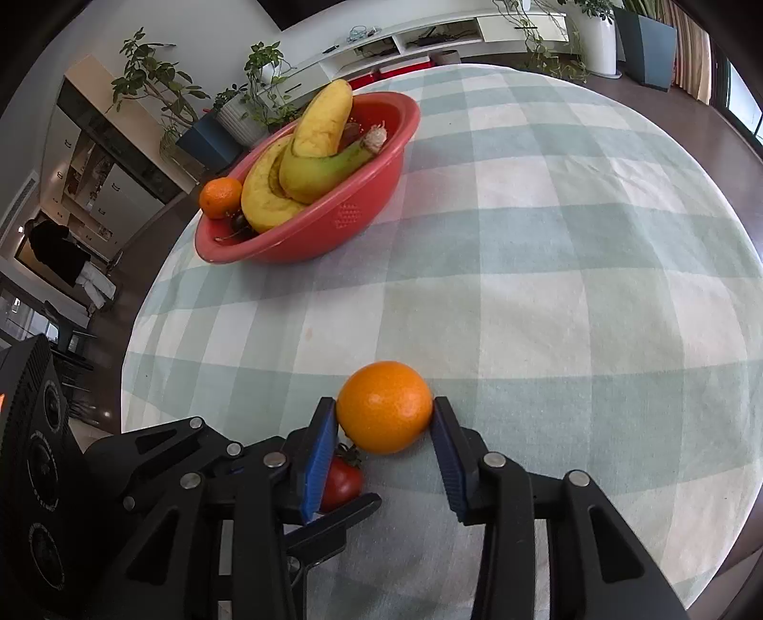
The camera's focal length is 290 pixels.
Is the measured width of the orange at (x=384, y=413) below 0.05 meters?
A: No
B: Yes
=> B
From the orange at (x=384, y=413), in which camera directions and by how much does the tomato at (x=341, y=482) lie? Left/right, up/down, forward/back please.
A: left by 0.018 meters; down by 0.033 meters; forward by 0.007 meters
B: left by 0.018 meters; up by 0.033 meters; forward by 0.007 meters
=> A
